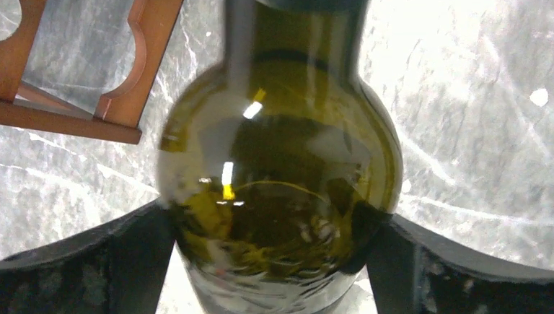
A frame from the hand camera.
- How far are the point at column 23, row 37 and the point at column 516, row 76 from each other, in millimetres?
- 331 mm
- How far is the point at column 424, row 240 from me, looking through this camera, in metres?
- 0.09 m
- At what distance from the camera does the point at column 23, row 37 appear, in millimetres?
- 201 mm
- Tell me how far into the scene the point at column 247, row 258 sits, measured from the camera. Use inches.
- 4 in
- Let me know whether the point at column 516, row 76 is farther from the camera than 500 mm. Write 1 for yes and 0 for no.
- 0
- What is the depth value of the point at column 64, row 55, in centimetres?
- 36 cm
